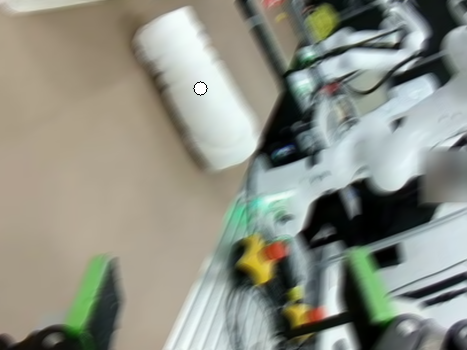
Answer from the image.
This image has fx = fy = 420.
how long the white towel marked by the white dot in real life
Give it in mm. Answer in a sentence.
I make the white towel marked by the white dot about 208 millimetres.
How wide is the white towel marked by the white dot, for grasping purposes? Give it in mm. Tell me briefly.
Probably around 80 millimetres.
